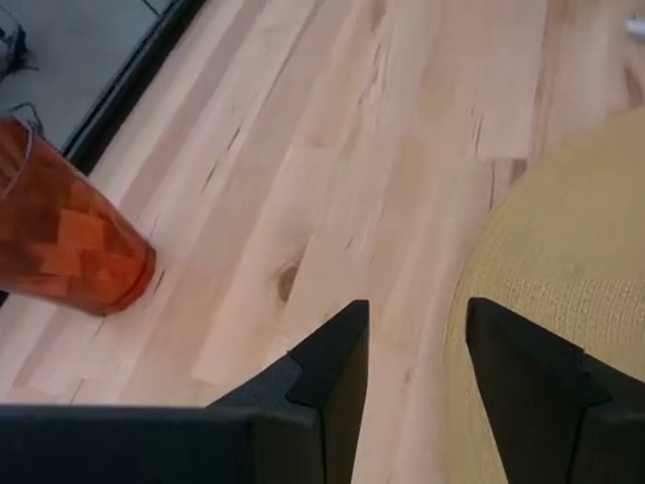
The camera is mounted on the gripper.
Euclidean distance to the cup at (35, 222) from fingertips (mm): 231
